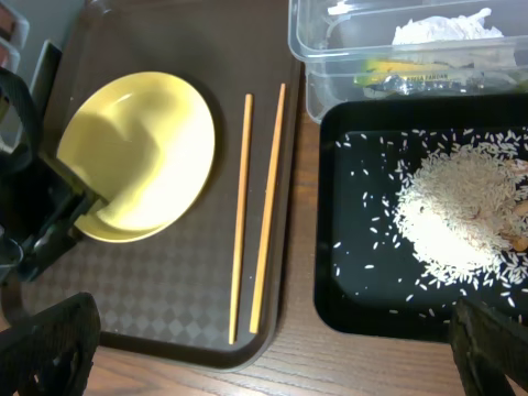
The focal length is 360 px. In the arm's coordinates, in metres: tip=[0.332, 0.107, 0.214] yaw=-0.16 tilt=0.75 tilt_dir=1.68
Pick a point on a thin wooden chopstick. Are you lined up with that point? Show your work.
Thin wooden chopstick: at (256, 307)
Spot straight below the gripper: (334, 311)
Error right in the image ≈ -0.066 m
Error up in the image ≈ 0.003 m
Image right, in the arm's axes = (cos(yaw), sin(yaw)) = (cos(-0.16), sin(-0.16)) = (0.987, -0.159)
Image up, in the arm's axes = (-sin(yaw), cos(yaw)) = (0.159, 0.987)
Move = error right × image right + error up × image up = -0.066 × (0.987, -0.159) + 0.003 × (0.159, 0.987) = (-0.065, 0.013) m
Target = tip + move = (0.332, 0.107) + (-0.065, 0.013) = (0.267, 0.120) m
Length of the move = √((-0.065)² + 0.013²) = 0.066 m
Lined up (within 0.02 m)? 0.066 ≥ 0.02, so no
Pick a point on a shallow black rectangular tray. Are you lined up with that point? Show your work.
Shallow black rectangular tray: at (362, 293)
Spot straight below the gripper: (334, 311)
Error right in the image ≈ 0.023 m
Error up in the image ≈ 0.015 m
Image right, in the arm's axes = (cos(yaw), sin(yaw)) = (cos(-0.16), sin(-0.16)) = (0.987, -0.159)
Image up, in the arm's axes = (-sin(yaw), cos(yaw)) = (0.159, 0.987)
Move = error right × image right + error up × image up = 0.023 × (0.987, -0.159) + 0.015 × (0.159, 0.987) = (0.025, 0.011) m
Target = tip + move = (0.332, 0.107) + (0.025, 0.011) = (0.357, 0.118) m
Length of the move = √(0.025² + 0.011²) = 0.027 m
Lined up (within 0.02 m)? 0.027 ≥ 0.02, so no
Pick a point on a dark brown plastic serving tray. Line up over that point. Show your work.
Dark brown plastic serving tray: at (156, 279)
Spot straight below the gripper: (334, 311)
Error right in the image ≈ -0.170 m
Error up in the image ≈ 0.027 m
Image right, in the arm's axes = (cos(yaw), sin(yaw)) = (cos(-0.16), sin(-0.16)) = (0.987, -0.159)
Image up, in the arm's axes = (-sin(yaw), cos(yaw)) = (0.159, 0.987)
Move = error right × image right + error up × image up = -0.170 × (0.987, -0.159) + 0.027 × (0.159, 0.987) = (-0.163, 0.054) m
Target = tip + move = (0.332, 0.107) + (-0.163, 0.054) = (0.169, 0.161) m
Length of the move = √((-0.163)² + 0.054²) = 0.172 m
Lined up to begin with (within 0.02 m)? 0.172 ≥ 0.02, so no
